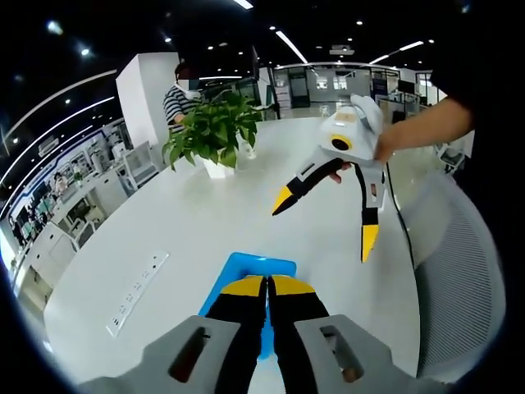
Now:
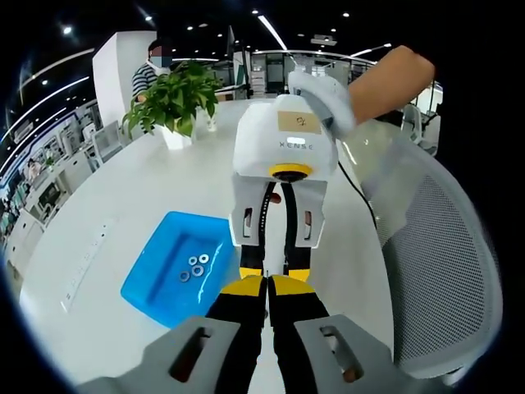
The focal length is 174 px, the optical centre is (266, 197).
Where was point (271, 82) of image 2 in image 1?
[296, 96]
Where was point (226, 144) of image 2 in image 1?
[270, 175]
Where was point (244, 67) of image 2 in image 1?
[271, 87]
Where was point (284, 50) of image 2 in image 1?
[304, 63]
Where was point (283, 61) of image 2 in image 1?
[305, 74]
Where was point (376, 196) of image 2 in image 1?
[411, 225]
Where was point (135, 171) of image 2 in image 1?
[179, 200]
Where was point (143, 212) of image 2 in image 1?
[197, 246]
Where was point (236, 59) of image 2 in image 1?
[263, 79]
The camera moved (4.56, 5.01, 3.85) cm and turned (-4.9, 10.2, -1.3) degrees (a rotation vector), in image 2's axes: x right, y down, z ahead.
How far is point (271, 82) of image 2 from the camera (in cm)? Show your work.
In image 1: (296, 96)
Lens distortion: too large to triangulate
Depth ~ 531.5 cm
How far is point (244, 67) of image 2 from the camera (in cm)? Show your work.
In image 1: (271, 87)
Lens distortion: too large to triangulate
Depth ~ 144.7 cm
